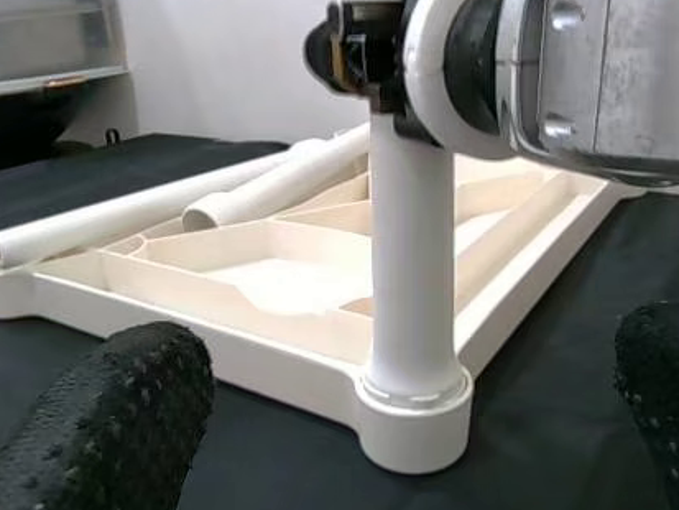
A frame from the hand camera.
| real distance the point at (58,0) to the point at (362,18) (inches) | 33.0 |
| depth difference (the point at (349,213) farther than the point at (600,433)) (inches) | 9.2 |
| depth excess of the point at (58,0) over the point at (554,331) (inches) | 20.2 |
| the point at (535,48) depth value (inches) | 7.0 |
